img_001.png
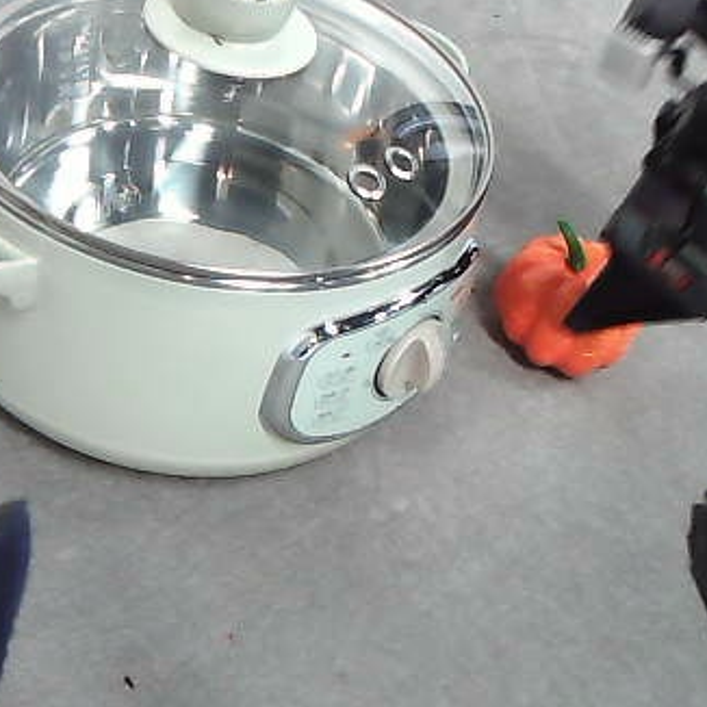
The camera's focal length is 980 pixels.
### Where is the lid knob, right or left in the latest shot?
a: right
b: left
b: left

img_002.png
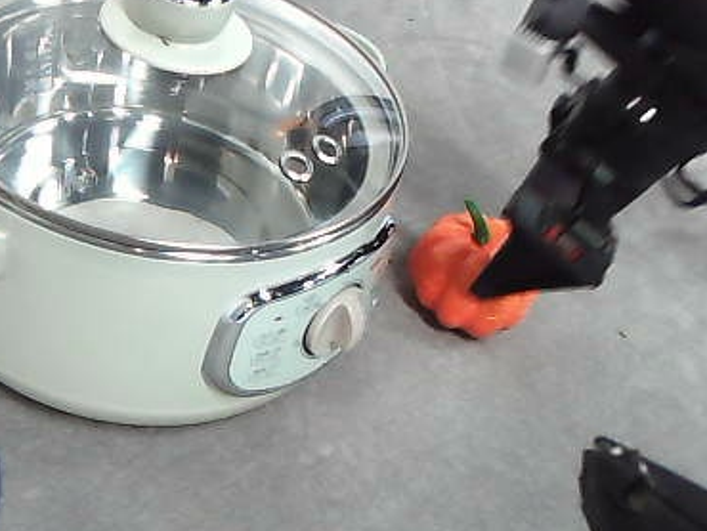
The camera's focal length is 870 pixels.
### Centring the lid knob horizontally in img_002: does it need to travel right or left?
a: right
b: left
a: right

